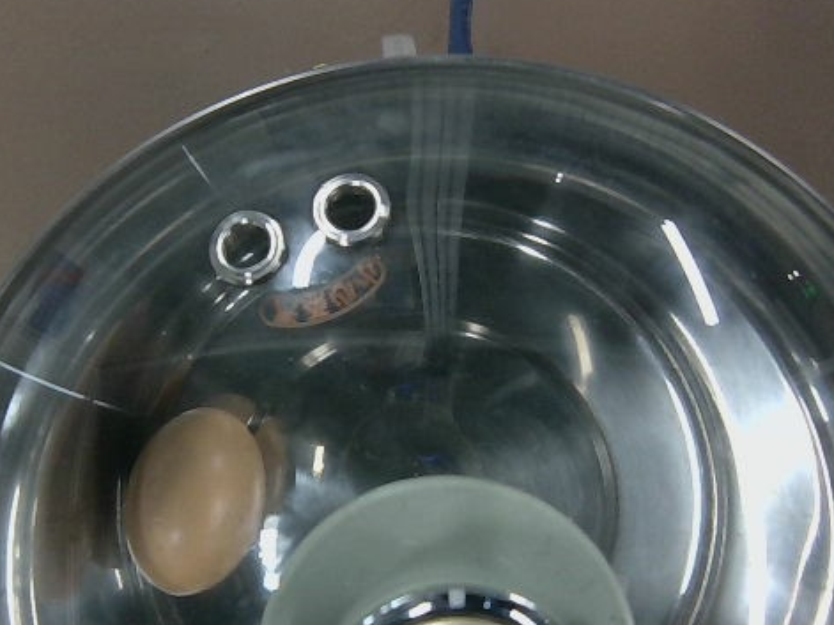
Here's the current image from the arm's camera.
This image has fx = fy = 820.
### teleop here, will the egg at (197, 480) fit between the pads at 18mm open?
no

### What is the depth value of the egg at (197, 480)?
Roughly 0.250m.

